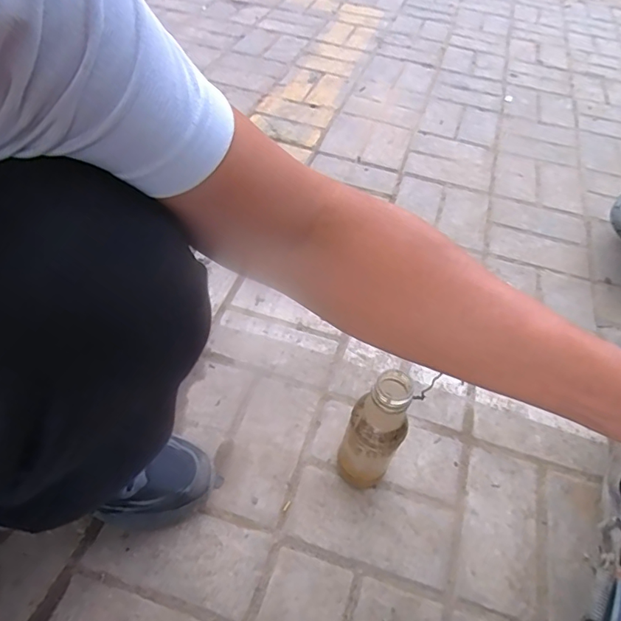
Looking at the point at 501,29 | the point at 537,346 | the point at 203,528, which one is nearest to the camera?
the point at 537,346

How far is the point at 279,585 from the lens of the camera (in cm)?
52.2

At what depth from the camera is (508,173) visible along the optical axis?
3.579 ft

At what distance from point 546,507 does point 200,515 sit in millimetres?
417

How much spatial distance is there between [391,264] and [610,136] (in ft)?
4.143

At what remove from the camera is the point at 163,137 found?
0.210m

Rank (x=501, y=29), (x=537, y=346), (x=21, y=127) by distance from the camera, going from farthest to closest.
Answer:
(x=501, y=29) > (x=537, y=346) > (x=21, y=127)

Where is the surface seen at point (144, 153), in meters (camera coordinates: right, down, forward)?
(-0.071, -0.068, 0.210)

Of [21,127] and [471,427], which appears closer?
[21,127]

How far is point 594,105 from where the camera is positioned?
4.502 feet

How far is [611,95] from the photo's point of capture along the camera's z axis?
1409 millimetres

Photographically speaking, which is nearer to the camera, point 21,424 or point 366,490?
point 21,424

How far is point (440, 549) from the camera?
0.555 meters

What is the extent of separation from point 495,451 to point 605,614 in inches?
11.90

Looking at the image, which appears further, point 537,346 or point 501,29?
point 501,29

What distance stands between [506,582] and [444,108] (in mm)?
1112

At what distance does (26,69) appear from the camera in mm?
164

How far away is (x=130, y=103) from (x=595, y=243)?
3.158ft

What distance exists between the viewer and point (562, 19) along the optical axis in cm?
182.8

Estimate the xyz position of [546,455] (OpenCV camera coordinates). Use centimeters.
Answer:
(31.2, 19.2, 64.3)

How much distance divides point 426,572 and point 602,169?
1.020 meters

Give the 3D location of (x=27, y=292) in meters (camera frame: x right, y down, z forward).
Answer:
(-0.124, -0.008, 0.212)

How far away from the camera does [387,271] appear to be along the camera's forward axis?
0.295 m
